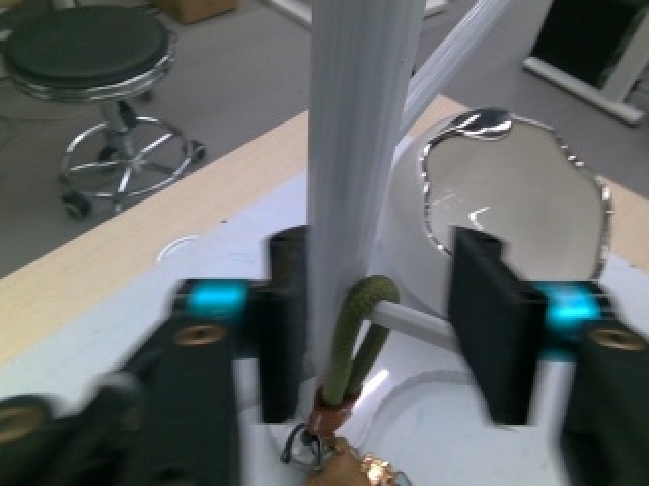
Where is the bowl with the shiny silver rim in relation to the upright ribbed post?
The bowl is to the right of the upright ribbed post, on the table.
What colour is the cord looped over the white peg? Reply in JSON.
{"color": "green"}
Check whether the distance from the camera to the white ribbed post @ column 359, row 152 is below 20 cm.
yes
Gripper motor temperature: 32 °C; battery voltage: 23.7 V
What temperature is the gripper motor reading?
The gripper motor is reading 32 °C.
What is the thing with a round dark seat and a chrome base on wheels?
a rolling stool
